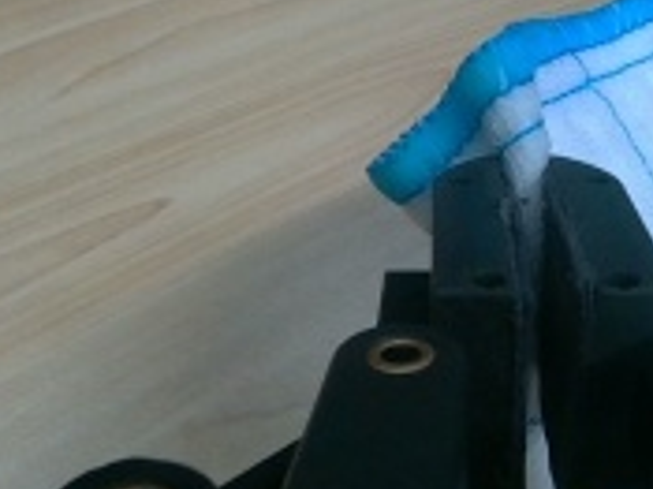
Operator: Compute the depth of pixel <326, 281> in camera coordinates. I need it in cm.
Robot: 21.1 centimeters.
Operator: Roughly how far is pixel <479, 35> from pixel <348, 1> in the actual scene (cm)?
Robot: 4.5 centimeters.
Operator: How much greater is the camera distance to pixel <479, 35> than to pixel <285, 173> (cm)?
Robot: 3.7 centimeters.
